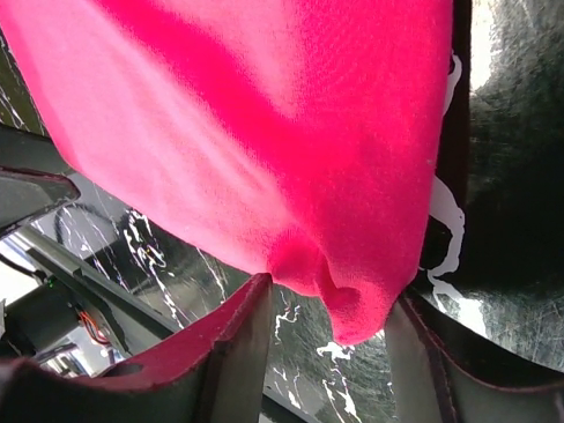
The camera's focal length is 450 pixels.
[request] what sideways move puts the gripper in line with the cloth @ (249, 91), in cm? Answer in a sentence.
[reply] The lateral offset of the cloth @ (249, 91) from the gripper fingertips is 2.1 centimeters to the left.
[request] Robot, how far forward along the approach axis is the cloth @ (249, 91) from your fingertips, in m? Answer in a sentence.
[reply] Ignoring sideways offset, the cloth @ (249, 91) is ahead of the fingertips along the gripper's pointing direction by 0.028 meters.
